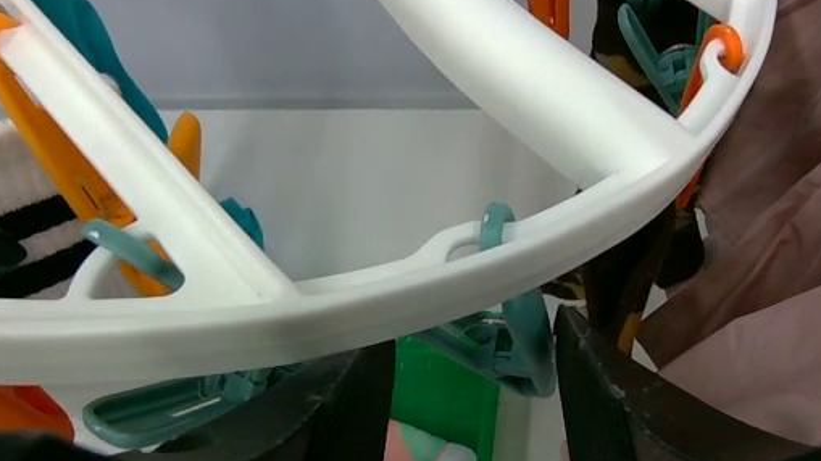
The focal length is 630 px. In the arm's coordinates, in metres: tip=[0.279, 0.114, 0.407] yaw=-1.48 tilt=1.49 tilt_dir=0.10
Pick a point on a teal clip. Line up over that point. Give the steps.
Teal clip: pixel (505, 345)
Spot straight below the gripper: (471, 324)
Gap right in the image ~ 0.008 m
Gap up in the image ~ -0.004 m
Image right, in the arm's axes = (cos(yaw), sin(yaw)) = (cos(-1.48), sin(-1.48)) = (0.091, -0.996)
Image up, in the arm's axes = (-sin(yaw), cos(yaw)) = (0.996, 0.091)
Move = gap right * image right + gap up * image up = 0.008 * (0.091, -0.996) + (-0.004) * (0.996, 0.091) = (-0.003, -0.008) m
Goal = tip + move = (0.279, 0.114) + (-0.003, -0.008) = (0.276, 0.106) m
Length of the move = sqrt((-0.003)**2 + (-0.008)**2) = 0.009 m
Lined up already (within 0.02 m)? 0.009 < 0.02, so yes
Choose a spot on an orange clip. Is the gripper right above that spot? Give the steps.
Orange clip: pixel (731, 57)
Spot straight below the gripper: (471, 324)
Gap right in the image ~ 0.067 m
Gap up in the image ~ 0.052 m
Image right, in the arm's axes = (cos(yaw), sin(yaw)) = (cos(-1.48), sin(-1.48)) = (0.091, -0.996)
Image up, in the arm's axes = (-sin(yaw), cos(yaw)) = (0.996, 0.091)
Move = gap right * image right + gap up * image up = 0.067 * (0.091, -0.996) + 0.052 * (0.996, 0.091) = (0.058, -0.062) m
Goal = tip + move = (0.279, 0.114) + (0.058, -0.062) = (0.337, 0.052) m
Length of the move = sqrt(0.058**2 + (-0.062)**2) = 0.085 m
Lined up (within 0.02 m)? 0.085 >= 0.02, so no
